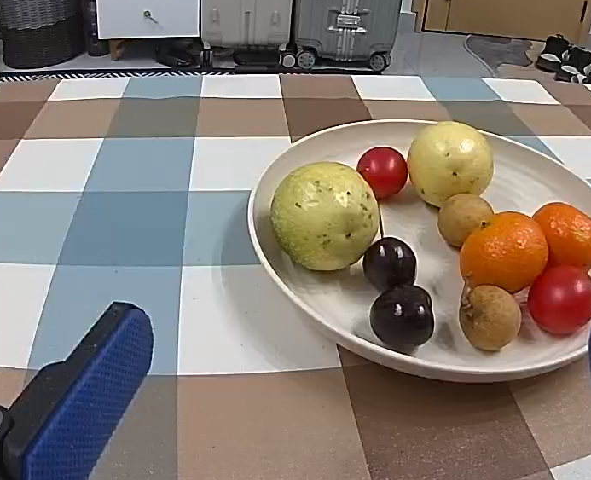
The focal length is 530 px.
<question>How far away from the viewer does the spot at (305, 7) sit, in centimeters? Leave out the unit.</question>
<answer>180.1</answer>
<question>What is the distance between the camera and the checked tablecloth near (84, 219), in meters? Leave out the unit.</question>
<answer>0.319</answer>
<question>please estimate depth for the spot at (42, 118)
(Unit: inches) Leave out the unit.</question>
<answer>16.5</answer>
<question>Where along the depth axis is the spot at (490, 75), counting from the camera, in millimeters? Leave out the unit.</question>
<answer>2247</answer>
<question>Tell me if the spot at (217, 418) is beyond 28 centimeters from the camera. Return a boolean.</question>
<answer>False</answer>
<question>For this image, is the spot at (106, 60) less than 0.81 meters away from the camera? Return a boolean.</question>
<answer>False</answer>
